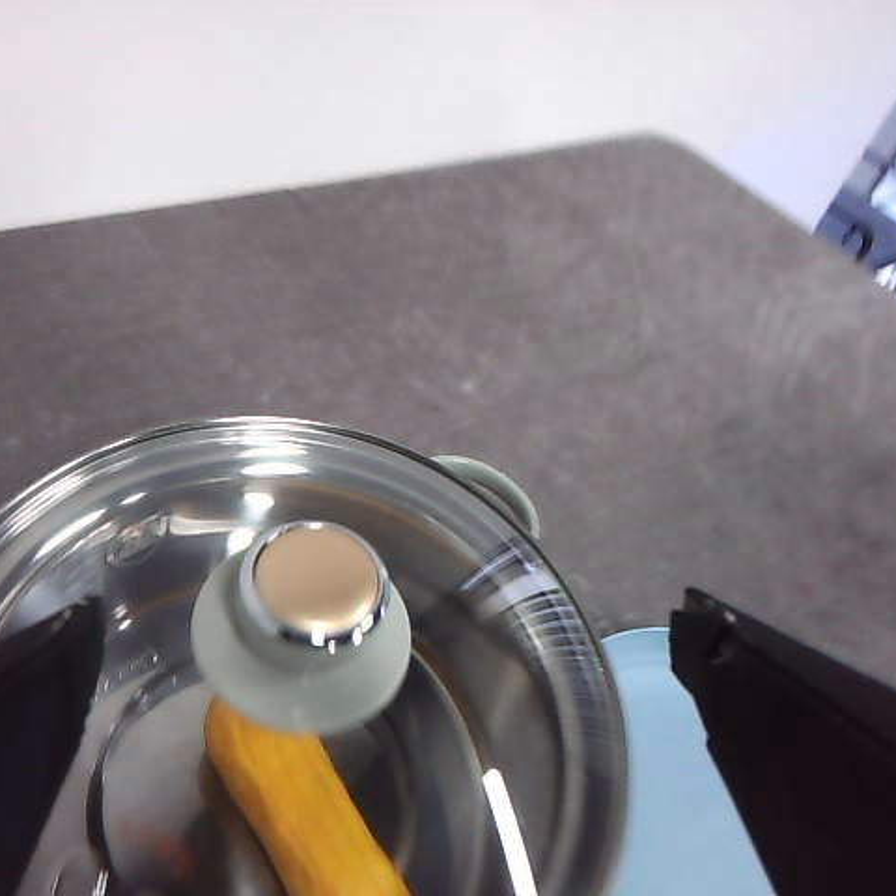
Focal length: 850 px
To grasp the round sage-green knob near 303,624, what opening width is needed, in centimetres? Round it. Close to 6cm.
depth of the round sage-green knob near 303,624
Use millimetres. Around 247mm.
